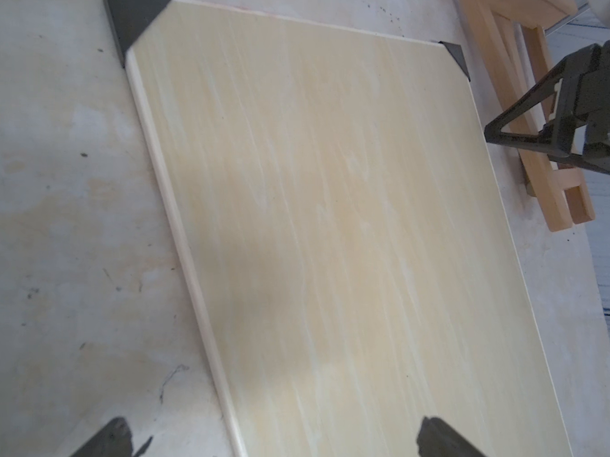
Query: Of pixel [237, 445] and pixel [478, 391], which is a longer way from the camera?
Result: Pixel [478, 391].
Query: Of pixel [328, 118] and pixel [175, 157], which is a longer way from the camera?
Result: Pixel [328, 118].
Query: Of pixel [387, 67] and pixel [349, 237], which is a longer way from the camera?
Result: Pixel [387, 67].
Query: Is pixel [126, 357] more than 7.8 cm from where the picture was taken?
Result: Yes.
